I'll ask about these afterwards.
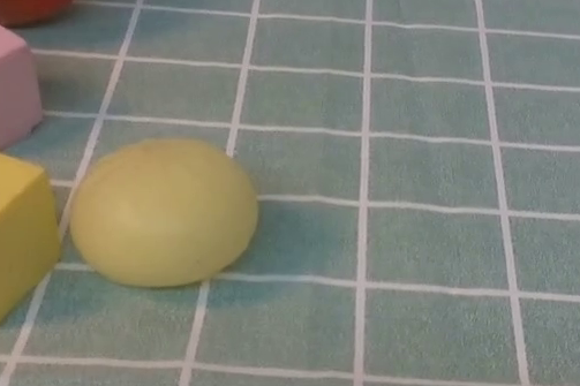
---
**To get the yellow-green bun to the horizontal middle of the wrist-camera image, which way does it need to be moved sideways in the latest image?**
right

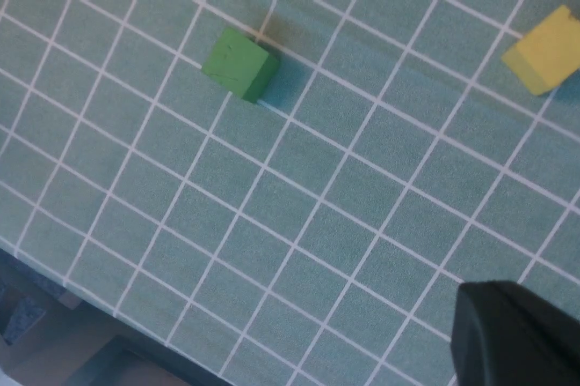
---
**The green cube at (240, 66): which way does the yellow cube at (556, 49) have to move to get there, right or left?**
left

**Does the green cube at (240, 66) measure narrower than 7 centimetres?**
yes

